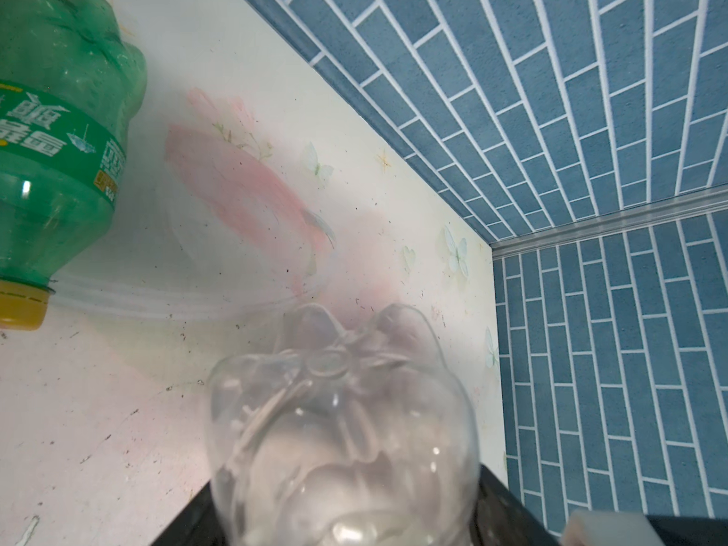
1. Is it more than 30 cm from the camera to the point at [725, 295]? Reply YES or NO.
YES
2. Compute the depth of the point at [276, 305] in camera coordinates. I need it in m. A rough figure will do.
0.29 m
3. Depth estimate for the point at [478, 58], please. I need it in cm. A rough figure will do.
41 cm
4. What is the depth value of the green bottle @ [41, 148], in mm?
134 mm
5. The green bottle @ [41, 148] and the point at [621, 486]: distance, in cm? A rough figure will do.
90 cm
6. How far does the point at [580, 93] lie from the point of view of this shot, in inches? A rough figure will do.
18 in
